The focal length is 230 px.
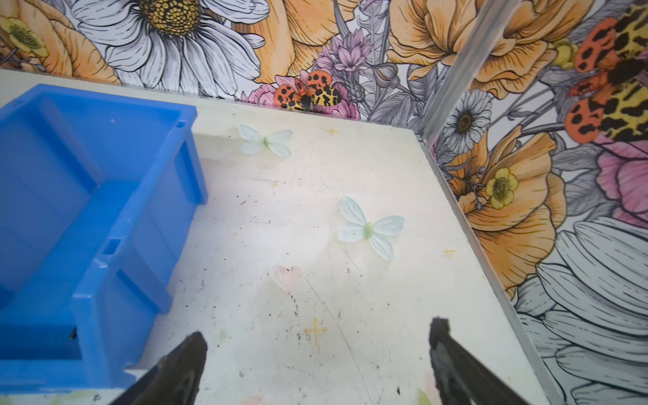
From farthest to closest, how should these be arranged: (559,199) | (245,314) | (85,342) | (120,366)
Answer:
1. (559,199)
2. (245,314)
3. (120,366)
4. (85,342)

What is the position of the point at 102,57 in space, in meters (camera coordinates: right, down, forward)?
(-0.425, -0.288, 0.446)

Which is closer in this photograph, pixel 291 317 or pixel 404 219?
pixel 291 317

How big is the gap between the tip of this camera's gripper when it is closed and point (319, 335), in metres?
0.164

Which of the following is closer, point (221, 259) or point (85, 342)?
point (85, 342)

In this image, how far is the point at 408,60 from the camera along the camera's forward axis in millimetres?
475

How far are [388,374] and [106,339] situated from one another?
0.238m

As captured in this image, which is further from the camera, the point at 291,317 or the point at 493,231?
the point at 493,231

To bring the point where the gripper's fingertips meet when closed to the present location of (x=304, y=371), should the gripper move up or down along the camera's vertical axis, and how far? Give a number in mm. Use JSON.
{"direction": "down", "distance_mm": 94}

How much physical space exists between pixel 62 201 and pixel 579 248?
62.5 cm

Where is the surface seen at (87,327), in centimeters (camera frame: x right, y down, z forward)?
(-13.7, 6.4, 13.4)

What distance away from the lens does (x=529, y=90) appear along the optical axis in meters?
0.356

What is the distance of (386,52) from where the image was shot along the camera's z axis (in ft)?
1.515

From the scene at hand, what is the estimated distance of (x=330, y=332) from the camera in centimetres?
24.5

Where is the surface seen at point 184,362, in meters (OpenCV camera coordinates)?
(-0.047, 0.049, 0.079)

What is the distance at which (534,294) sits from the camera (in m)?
0.332

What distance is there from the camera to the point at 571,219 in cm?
29.4

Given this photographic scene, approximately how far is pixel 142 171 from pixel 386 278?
34.9cm

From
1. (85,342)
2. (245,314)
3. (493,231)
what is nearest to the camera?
(85,342)

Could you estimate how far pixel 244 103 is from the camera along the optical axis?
1.725 ft

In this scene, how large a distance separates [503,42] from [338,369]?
0.564 meters

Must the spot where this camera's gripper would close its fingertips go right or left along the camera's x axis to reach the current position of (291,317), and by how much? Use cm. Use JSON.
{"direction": "left", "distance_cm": 2.8}

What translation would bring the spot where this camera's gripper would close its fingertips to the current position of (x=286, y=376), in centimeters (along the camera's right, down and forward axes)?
(-2.9, 9.5, 12.1)

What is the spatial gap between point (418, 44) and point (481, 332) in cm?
48.8

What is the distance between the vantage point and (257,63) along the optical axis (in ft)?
1.528

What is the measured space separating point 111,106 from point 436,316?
428 millimetres

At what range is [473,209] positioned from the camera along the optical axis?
449 mm
